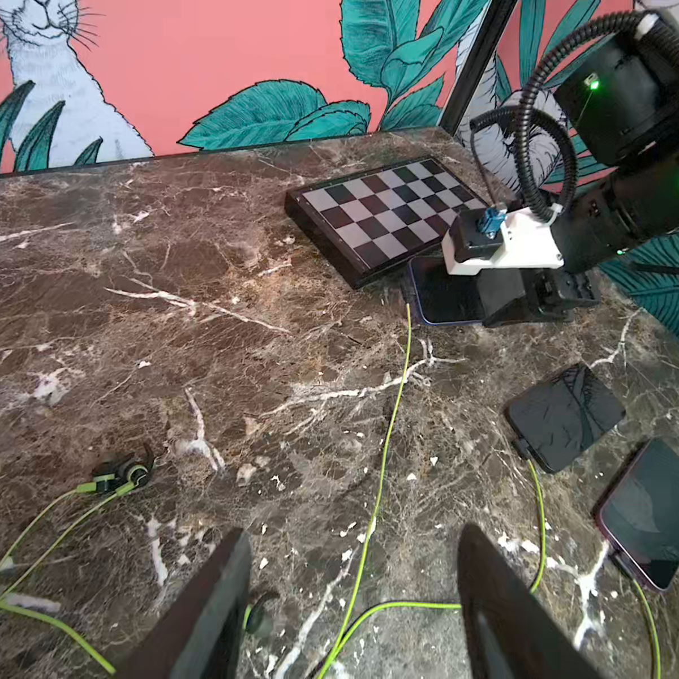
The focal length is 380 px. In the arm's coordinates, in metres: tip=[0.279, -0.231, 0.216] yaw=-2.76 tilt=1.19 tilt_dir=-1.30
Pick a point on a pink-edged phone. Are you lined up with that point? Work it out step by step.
Pink-edged phone: pixel (653, 507)
Where the gripper would land if lowered straight down: (270, 624)
Gap right in the picture ≈ 0.354 m
Gap up in the picture ≈ 0.091 m
Picture right, in the arm's axes = (cos(yaw), sin(yaw)) = (cos(-2.76), sin(-2.76)) = (-0.928, -0.372)
Picture up, in the arm's axes = (-sin(yaw), cos(yaw)) = (0.372, -0.928)
Move = gap right × picture right + gap up × picture up = 0.354 × (-0.928, -0.372) + 0.091 × (0.372, -0.928) = (-0.295, -0.216) m
Target = tip + move = (0.279, -0.231) + (-0.295, -0.216) = (-0.016, -0.447) m
Length of the move = √((-0.295)² + (-0.216)²) = 0.366 m
Lined up (within 0.02 m)? 0.366 ≥ 0.02, so no
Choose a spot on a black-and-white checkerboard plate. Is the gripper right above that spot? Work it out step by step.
Black-and-white checkerboard plate: pixel (378, 215)
Where the gripper would land if lowered straight down: (270, 624)
Gap right in the picture ≈ 0.078 m
Gap up in the picture ≈ 0.389 m
Picture right, in the arm's axes = (cos(yaw), sin(yaw)) = (cos(-2.76), sin(-2.76)) = (-0.928, -0.372)
Picture up, in the arm's axes = (-sin(yaw), cos(yaw)) = (0.372, -0.928)
Move = gap right × picture right + gap up × picture up = 0.078 × (-0.928, -0.372) + 0.389 × (0.372, -0.928) = (0.072, -0.390) m
Target = tip + move = (0.279, -0.231) + (0.072, -0.390) = (0.351, -0.621) m
Length of the move = √(0.072² + (-0.390)²) = 0.397 m
Lined up (within 0.02 m)? 0.397 ≥ 0.02, so no
